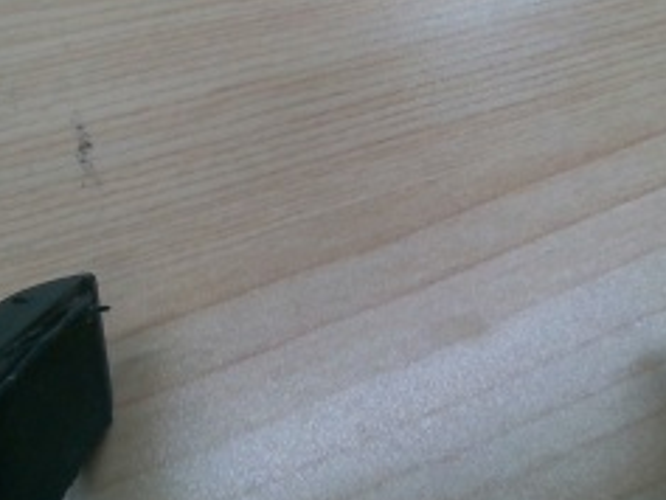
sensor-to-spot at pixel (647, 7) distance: 13.6 centimetres
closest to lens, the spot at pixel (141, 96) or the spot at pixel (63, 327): The spot at pixel (63, 327)
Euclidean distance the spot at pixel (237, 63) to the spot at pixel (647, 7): 9.2 centimetres
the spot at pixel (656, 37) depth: 13.2 centimetres
